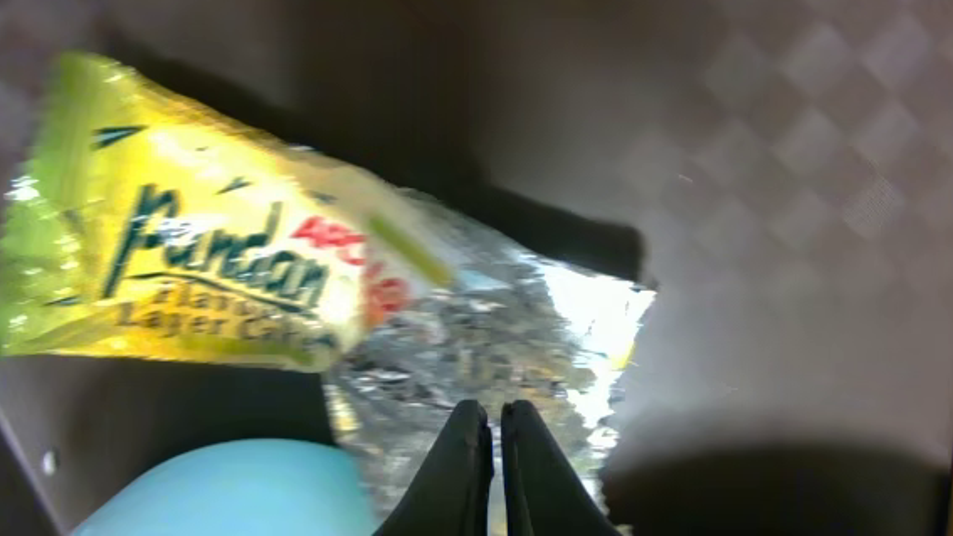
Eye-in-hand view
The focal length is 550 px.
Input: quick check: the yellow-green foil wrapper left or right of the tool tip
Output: left
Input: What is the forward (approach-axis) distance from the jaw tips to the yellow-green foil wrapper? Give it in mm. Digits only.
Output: 21
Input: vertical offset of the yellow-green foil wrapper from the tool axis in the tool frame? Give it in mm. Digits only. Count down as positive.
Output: -25
